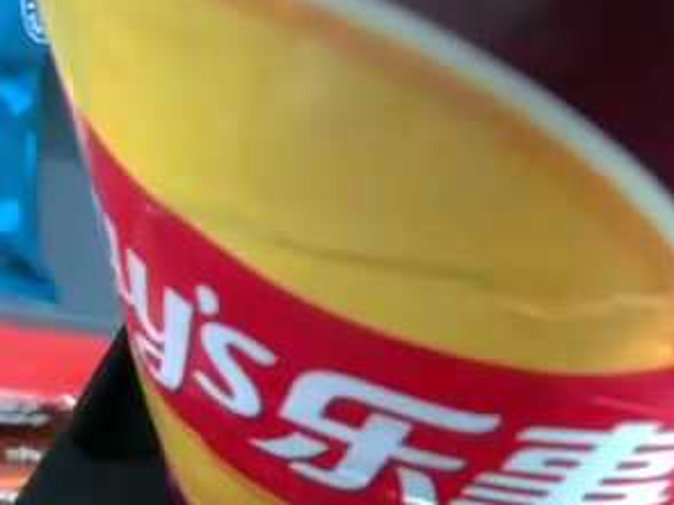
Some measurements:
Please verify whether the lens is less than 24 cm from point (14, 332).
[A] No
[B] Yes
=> [A]
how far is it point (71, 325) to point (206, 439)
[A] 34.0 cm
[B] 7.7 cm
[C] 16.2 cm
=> [A]
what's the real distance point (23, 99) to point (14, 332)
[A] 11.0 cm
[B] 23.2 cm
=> [A]
